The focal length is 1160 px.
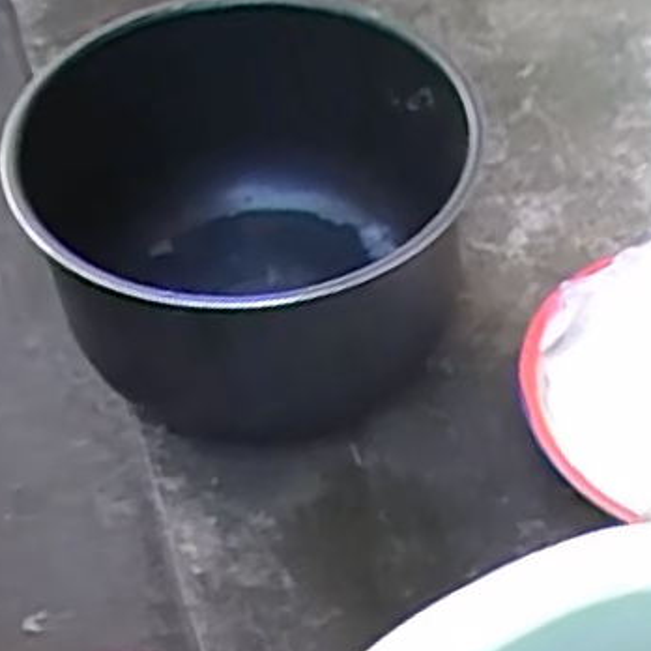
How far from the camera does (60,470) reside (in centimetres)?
79.8

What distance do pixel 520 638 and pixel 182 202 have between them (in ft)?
1.40

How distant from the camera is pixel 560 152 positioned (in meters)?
0.79

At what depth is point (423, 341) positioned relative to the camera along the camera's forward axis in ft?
2.15

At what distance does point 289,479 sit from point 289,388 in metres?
0.05

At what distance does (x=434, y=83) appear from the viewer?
2.148ft

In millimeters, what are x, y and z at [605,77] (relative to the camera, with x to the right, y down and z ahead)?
(205, -181, 858)

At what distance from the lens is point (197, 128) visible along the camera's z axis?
70.4 centimetres

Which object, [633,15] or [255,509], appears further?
[633,15]

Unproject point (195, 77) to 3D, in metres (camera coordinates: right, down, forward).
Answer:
(-0.074, -0.141, 0.678)

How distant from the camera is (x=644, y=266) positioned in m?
0.54

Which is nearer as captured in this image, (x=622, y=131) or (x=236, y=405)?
(x=236, y=405)

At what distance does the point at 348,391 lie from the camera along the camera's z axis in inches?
25.48

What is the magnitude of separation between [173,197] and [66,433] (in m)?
0.21

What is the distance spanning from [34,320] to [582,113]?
440 millimetres

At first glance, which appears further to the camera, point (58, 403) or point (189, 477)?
point (58, 403)

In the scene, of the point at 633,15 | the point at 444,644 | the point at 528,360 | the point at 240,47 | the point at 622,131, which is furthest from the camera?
the point at 633,15

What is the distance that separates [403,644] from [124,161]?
0.42 m

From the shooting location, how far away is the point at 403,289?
0.63 metres

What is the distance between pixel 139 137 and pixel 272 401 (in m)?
0.18

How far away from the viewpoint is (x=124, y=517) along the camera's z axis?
0.77 m

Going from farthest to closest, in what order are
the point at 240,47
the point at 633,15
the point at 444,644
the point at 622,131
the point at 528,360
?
1. the point at 633,15
2. the point at 622,131
3. the point at 240,47
4. the point at 528,360
5. the point at 444,644

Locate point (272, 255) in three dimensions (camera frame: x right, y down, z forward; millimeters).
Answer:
(-34, -45, 753)
